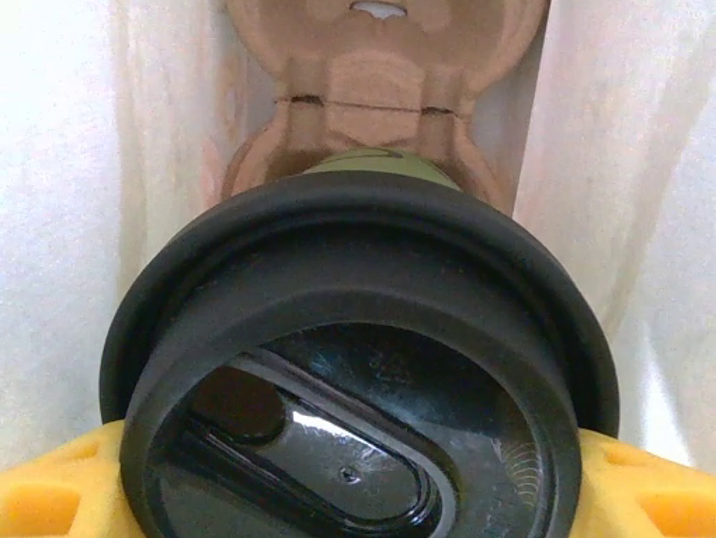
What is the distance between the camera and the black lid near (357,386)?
8.0cm
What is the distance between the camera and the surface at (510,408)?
7.9cm
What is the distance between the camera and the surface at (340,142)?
19.5cm
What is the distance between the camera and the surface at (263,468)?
8.7cm
